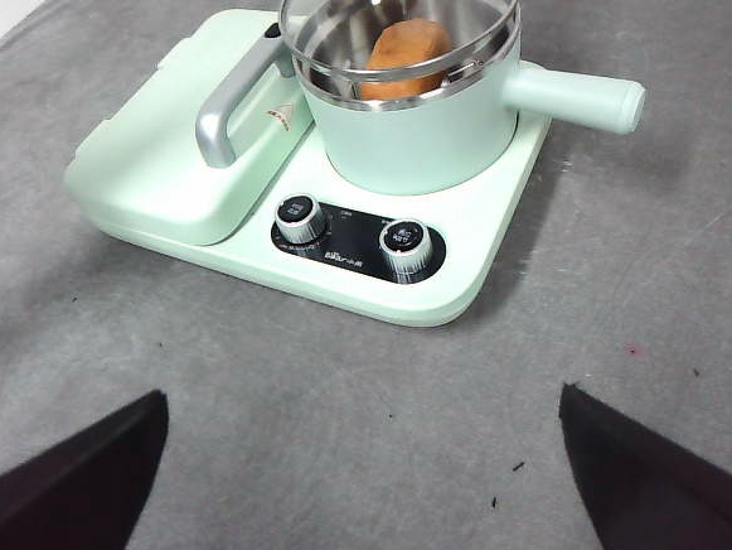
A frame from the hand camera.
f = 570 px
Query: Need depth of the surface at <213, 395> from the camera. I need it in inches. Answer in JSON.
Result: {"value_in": 16.3}
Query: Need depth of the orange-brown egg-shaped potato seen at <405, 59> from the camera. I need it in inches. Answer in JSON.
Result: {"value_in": 14.7}
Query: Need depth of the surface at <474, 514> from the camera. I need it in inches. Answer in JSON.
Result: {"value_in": 13.1}
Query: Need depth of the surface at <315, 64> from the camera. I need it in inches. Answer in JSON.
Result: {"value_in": 14.1}
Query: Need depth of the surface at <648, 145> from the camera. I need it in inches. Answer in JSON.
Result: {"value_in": 18.2}
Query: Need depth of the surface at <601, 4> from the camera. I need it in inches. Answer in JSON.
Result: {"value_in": 22.9}
